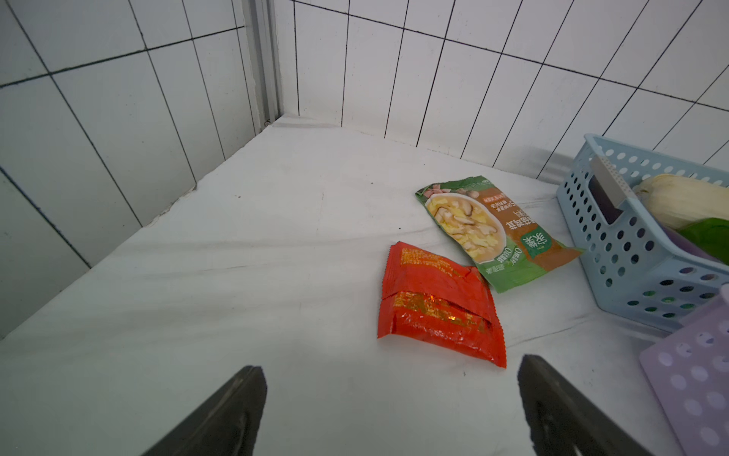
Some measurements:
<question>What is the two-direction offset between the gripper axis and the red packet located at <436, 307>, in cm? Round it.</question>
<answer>right: 5cm, down: 4cm</answer>
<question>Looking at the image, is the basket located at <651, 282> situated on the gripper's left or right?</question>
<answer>right</answer>
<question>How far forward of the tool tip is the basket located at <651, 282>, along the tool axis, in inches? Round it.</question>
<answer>4in</answer>
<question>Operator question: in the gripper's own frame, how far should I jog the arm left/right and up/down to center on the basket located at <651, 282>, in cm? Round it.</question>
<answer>right: 22cm, down: 4cm</answer>
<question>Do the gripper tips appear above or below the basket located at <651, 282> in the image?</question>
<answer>below</answer>
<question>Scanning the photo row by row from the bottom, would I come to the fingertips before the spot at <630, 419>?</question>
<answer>no</answer>
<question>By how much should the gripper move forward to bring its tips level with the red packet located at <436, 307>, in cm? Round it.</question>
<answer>8cm</answer>
